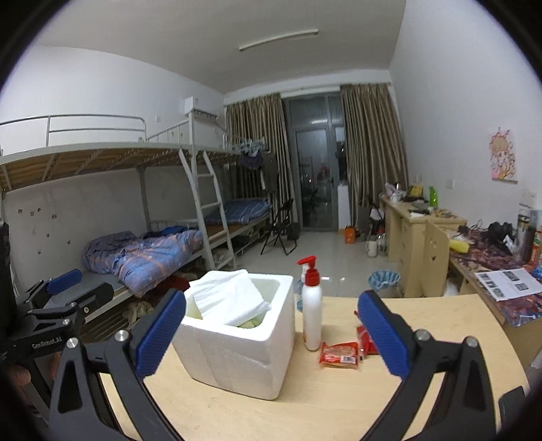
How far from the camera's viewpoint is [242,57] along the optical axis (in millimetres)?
2350

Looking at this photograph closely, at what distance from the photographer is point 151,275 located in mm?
1217

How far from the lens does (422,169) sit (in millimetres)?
2081

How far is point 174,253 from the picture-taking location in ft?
4.749

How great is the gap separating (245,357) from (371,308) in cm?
20.3

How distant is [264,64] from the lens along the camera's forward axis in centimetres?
264.7

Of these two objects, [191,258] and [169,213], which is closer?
[191,258]

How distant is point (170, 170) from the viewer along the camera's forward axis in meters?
2.659

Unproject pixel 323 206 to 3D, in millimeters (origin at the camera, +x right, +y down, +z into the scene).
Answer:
(953, -448, 3703)

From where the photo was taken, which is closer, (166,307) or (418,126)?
(166,307)

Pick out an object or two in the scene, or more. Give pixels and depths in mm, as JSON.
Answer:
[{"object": "box", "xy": [237, 346], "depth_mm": 226}]

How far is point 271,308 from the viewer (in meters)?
0.276

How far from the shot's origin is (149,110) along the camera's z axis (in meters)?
2.146

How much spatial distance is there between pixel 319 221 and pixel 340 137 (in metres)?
1.598

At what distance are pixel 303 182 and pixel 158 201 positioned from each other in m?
2.504

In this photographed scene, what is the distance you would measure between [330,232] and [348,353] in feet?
11.503

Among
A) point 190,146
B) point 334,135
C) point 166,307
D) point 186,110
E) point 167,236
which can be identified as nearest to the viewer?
point 166,307

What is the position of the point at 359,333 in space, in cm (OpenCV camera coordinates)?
(18.4, 21.4, 36.8)
